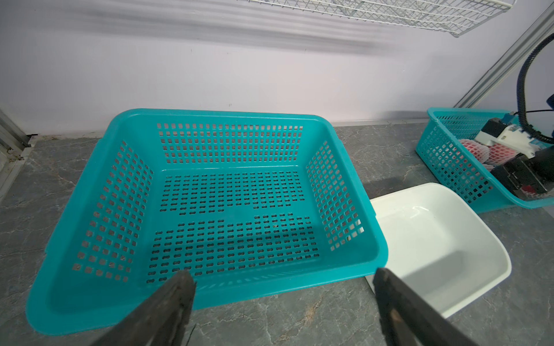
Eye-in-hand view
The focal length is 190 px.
Estimate the left/right move needed to align the gripper with the white tray at (449, 257).
A) right 13 inches
B) left 13 inches
A)
Is the gripper going to be short of the white tray at (449, 257) even after moving 3.6 inches in the direction it points?
A) No
B) Yes
B)
